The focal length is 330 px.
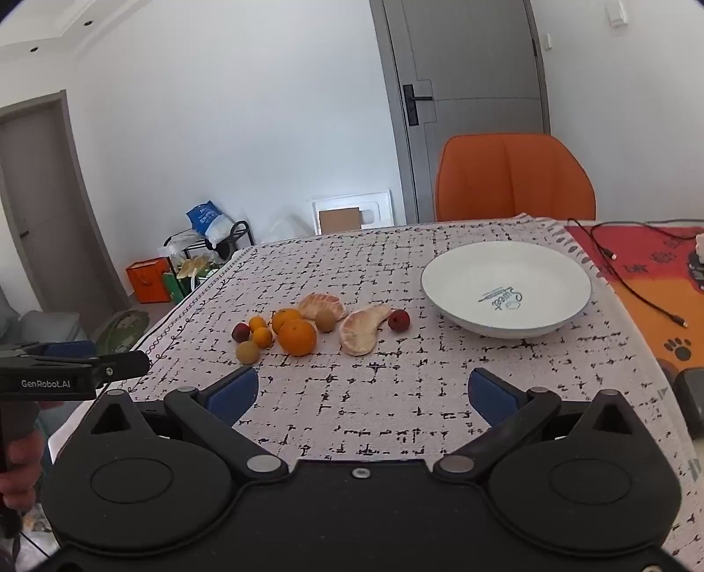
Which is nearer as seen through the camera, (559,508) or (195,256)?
(559,508)

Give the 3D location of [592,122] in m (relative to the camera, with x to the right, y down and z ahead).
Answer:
(0.942, -0.686, 0.951)

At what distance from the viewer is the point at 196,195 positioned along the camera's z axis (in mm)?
1954

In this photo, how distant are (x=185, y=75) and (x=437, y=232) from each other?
6.651 feet

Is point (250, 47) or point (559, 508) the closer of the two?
point (559, 508)

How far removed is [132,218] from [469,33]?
2.655 metres

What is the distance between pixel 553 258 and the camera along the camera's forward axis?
1.230ft

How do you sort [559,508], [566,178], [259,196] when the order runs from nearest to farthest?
1. [559,508]
2. [566,178]
3. [259,196]

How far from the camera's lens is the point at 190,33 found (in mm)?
1375

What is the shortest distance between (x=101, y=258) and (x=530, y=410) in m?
2.998

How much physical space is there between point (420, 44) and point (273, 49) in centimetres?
81.0

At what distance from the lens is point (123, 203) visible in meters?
2.060

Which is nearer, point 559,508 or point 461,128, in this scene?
point 559,508

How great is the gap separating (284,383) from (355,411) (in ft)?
0.281

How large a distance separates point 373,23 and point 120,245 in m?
2.533

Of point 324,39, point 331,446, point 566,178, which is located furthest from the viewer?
point 324,39

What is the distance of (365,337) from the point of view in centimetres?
34.7

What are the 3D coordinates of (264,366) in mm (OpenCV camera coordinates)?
(-105, 82, 344)

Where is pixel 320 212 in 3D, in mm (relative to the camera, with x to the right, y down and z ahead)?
(-229, -456, 1838)

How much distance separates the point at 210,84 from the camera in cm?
156.8

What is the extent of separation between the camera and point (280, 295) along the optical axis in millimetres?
477

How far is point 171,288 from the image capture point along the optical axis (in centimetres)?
205.8

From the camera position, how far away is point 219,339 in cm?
40.0
